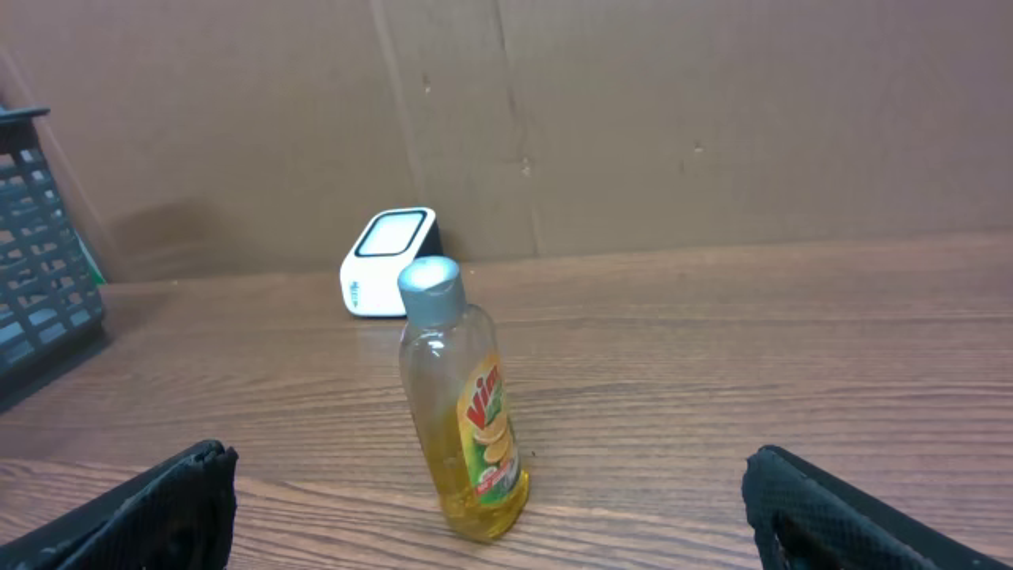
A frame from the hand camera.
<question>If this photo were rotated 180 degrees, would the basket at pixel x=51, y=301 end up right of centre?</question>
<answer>yes</answer>
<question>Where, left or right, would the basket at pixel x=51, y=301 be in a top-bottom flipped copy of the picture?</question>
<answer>left</answer>
